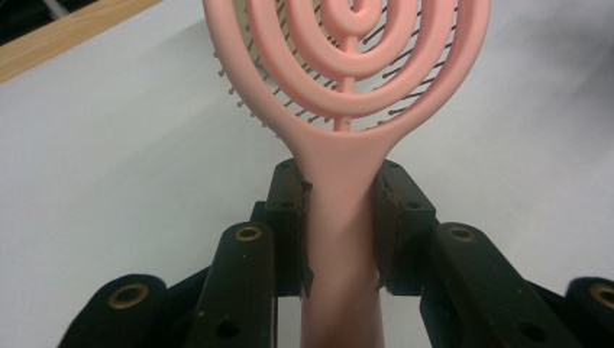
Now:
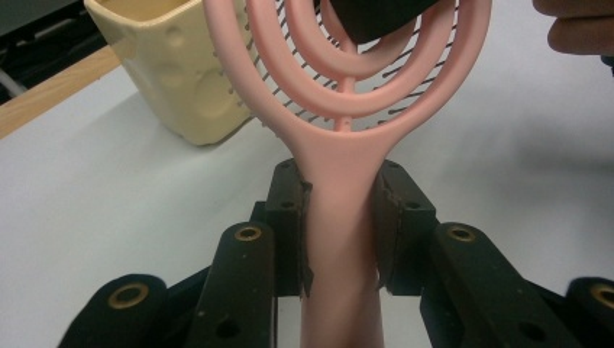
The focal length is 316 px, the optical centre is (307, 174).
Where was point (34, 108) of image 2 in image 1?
[98, 22]
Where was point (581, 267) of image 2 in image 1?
out of view
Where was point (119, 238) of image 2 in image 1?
[193, 158]
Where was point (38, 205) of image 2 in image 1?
[111, 116]
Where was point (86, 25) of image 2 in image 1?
out of view
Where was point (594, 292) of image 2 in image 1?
on the gripper
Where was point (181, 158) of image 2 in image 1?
hidden
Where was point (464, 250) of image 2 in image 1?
on the gripper
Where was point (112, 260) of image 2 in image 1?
[186, 177]
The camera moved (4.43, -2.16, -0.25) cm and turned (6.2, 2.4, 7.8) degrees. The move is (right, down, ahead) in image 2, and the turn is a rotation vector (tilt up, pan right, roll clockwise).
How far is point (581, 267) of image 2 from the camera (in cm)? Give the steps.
Match in image 1: out of view, so can't triangulate
Estimated depth ~ 18.6 cm
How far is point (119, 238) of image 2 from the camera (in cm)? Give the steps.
Match in image 1: (193, 158)
Lens distortion: small
Without the rotation = (193, 158) rotated by (-6.2, -2.4, -7.8) degrees = (179, 209)
Parallax in x = 179 - 119 = 60 px
Pixels from centre = 179 - 307 = -128 px
Depth = (focal length * move right - pixels from centre * move ahead) / parallax = (316 * 4.43 - (-128) * (-0.25)) / 60 = (1399.88 - 32) / 60 = 1367.88 / 60 = 22.8 cm
